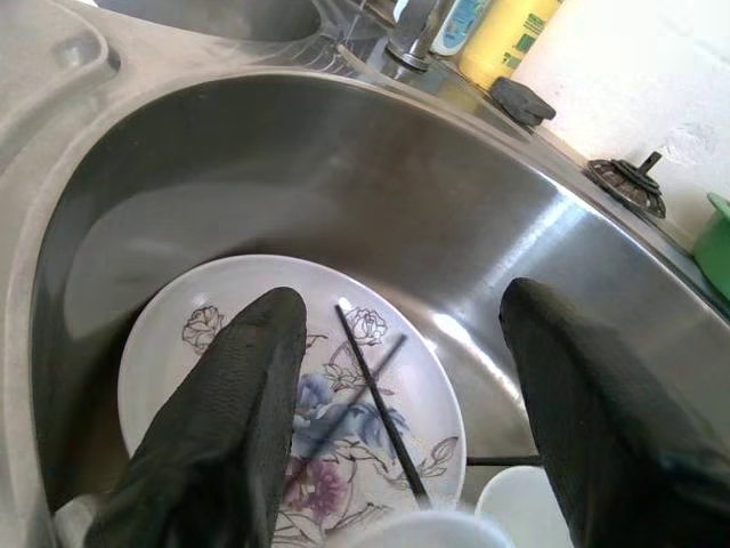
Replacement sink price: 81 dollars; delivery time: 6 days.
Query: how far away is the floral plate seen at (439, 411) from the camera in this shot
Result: 294 mm
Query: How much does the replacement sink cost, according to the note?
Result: 81 dollars
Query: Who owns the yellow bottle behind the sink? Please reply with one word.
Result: Unknown
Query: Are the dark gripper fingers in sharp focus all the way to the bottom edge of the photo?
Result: No, they're blurry there
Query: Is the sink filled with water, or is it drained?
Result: Not filled with water
